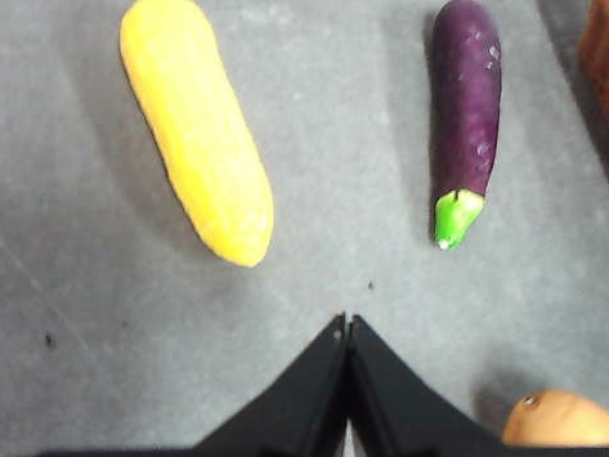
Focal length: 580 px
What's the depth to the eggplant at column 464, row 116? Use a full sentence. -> From the lens, the eggplant at column 464, row 116 is about 13 inches away.
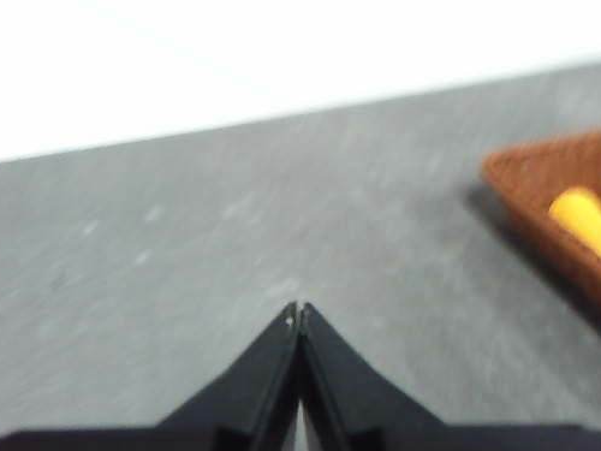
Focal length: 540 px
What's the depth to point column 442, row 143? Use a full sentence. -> From the lens, point column 442, row 143 is about 28 inches away.
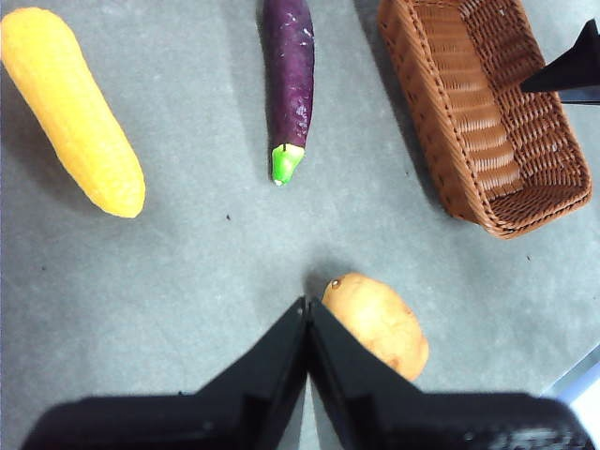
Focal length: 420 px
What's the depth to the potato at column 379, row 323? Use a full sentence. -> From the lens, the potato at column 379, row 323 is about 11 inches away.
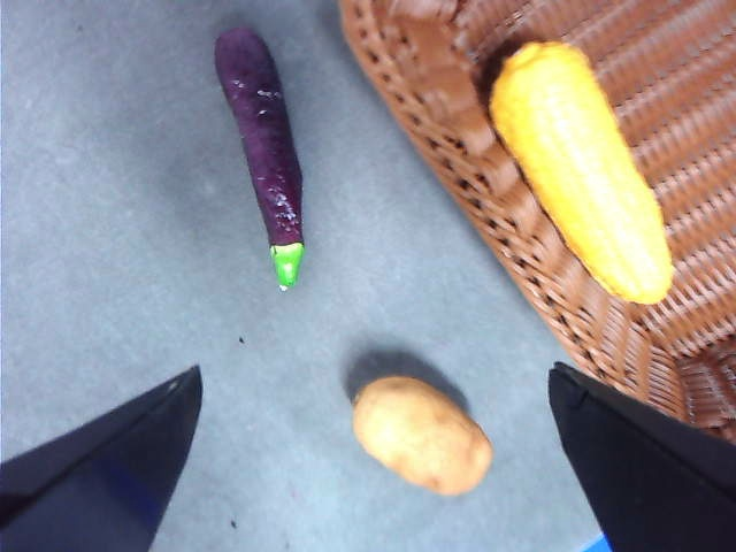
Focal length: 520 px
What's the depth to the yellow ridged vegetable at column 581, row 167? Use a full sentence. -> From the lens, the yellow ridged vegetable at column 581, row 167 is about 10 inches away.
